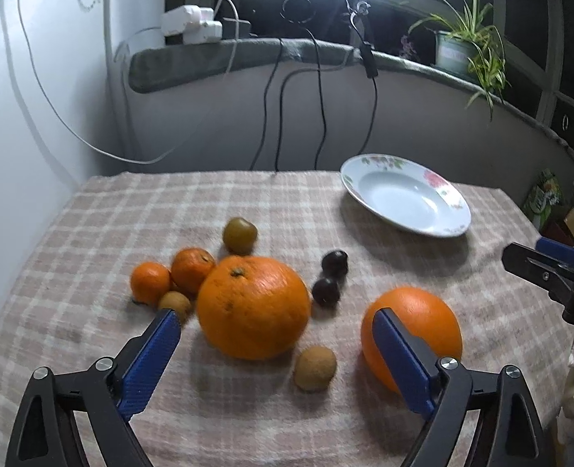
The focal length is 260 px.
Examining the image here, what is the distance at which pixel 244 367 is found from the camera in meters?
0.15

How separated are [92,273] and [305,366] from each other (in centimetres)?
21.8

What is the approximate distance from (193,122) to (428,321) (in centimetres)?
47.9

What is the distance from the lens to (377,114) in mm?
443

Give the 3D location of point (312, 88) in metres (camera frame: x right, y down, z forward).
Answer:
(0.048, -0.263, 0.410)

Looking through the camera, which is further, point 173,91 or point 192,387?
point 173,91

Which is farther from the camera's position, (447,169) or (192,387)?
(447,169)

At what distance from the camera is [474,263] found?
23.9 centimetres

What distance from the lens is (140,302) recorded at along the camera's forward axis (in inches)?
7.15

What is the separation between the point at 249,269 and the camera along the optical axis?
6.05 inches

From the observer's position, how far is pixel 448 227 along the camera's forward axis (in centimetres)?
26.0

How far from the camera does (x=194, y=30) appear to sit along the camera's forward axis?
1.019 feet

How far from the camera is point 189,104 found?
40.8cm

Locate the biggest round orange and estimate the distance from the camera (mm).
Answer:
[254,306], 134 mm

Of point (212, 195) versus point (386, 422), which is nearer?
point (386, 422)

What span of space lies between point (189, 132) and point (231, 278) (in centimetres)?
40.2

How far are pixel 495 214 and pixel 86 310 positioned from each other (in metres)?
0.57

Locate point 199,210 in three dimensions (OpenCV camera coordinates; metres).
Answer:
(-0.102, -0.028, 0.283)

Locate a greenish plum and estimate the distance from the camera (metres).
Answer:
(239, 234), 0.226 metres
